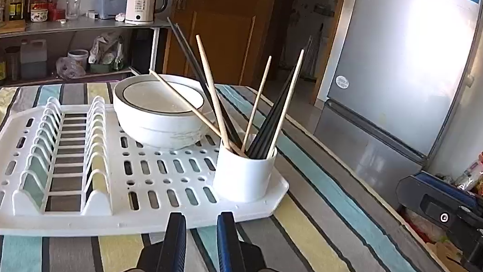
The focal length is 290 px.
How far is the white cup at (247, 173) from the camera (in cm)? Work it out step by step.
Actual size: about 6.4 cm
Endpoints: (216, 168), (270, 178)
Apparent size = sqrt((270 - 216)^2 + (178 - 168)^2) = 55 px
Distance = focal length * actual size / apparent size = 290 * 6.4 / 55 = 33.7 cm
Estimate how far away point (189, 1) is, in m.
1.46
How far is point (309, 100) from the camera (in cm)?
315.4
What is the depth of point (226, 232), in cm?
10.1
